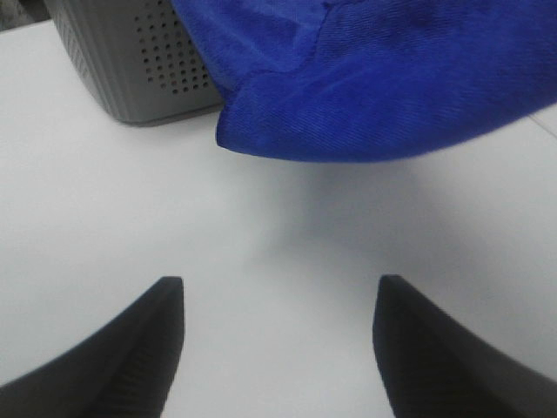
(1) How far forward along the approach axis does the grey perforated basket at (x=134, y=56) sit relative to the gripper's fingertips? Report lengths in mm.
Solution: 285 mm.
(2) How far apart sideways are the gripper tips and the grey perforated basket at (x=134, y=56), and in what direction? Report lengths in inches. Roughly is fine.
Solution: 5 in left.
